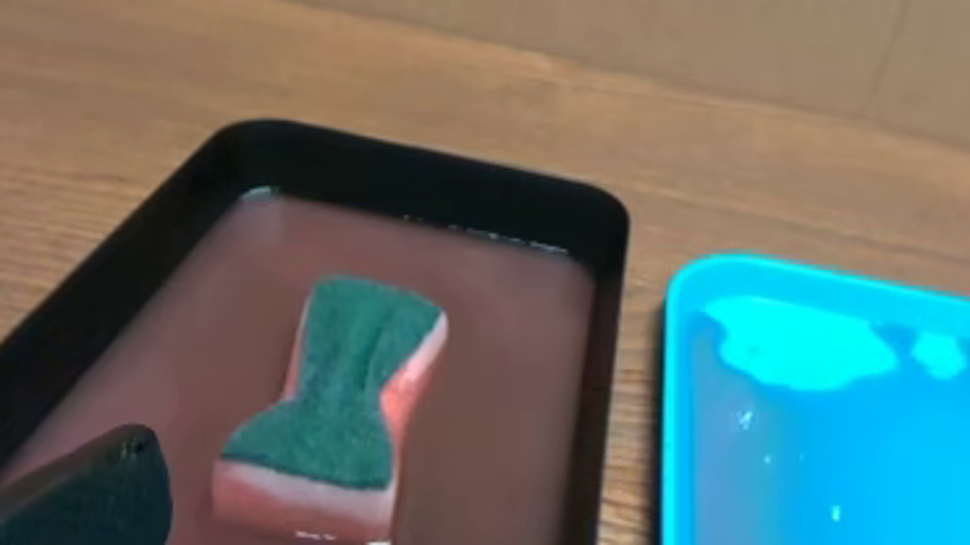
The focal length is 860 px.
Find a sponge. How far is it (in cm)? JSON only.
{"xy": [308, 459], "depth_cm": 25.4}
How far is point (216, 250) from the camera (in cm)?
36.4
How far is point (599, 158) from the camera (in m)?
0.505
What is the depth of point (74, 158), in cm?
41.3
